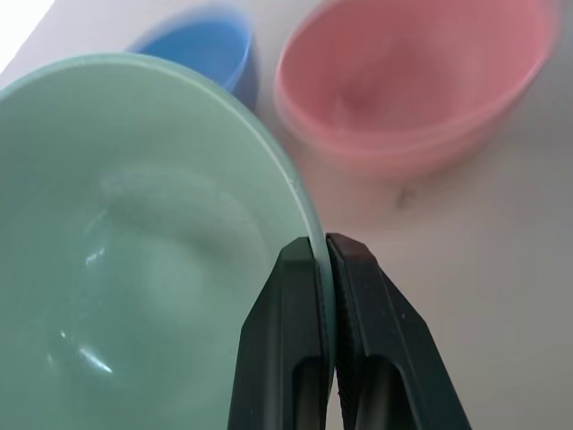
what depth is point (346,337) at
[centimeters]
Roughly 6.6 centimeters.
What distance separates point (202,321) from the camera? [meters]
It's 0.126 meters away.
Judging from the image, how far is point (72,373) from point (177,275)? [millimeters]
That's roughly 55 millimeters.
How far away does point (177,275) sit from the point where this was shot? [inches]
I'd estimate 5.1 inches.
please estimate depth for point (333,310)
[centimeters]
Depth: 7.4 centimeters.
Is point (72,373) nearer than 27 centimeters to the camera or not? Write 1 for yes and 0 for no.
1
